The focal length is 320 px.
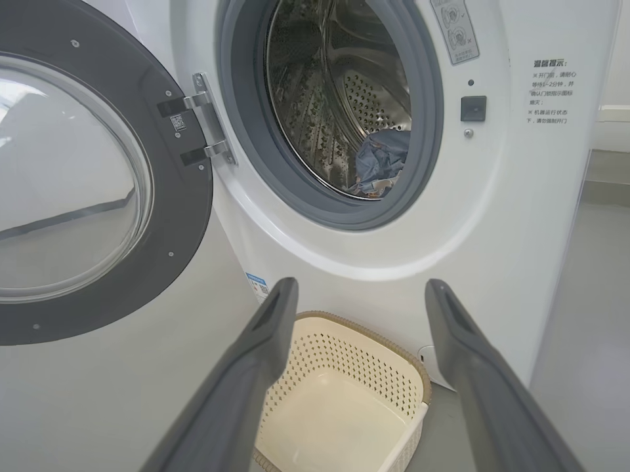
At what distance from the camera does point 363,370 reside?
523mm

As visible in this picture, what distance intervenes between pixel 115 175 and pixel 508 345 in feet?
1.761

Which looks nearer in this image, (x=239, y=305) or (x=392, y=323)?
(x=392, y=323)

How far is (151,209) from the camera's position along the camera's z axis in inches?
19.04

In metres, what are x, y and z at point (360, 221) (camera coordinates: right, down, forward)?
(0.061, -0.019, 0.430)

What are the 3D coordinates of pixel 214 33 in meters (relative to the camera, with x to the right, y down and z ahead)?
(-0.124, -0.252, 0.406)

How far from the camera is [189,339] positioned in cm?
75.6

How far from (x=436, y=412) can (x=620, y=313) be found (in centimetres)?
40.1

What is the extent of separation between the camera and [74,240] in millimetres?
448

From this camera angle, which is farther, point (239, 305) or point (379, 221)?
point (239, 305)

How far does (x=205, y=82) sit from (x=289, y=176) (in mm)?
172

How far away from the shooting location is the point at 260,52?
17.53 inches

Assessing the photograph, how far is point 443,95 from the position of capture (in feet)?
0.906

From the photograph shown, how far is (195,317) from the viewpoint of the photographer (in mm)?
813

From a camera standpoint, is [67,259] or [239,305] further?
[239,305]

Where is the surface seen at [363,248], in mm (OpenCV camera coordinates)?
(69, 18, 454)

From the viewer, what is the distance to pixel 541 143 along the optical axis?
0.230m

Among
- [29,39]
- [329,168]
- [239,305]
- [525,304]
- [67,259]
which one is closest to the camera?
[525,304]

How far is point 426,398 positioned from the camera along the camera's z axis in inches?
14.28

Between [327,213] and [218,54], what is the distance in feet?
0.819

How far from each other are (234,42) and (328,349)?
0.482m

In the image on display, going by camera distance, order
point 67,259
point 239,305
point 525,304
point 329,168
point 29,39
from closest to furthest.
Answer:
point 525,304
point 29,39
point 67,259
point 329,168
point 239,305

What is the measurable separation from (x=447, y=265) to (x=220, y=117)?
0.381m
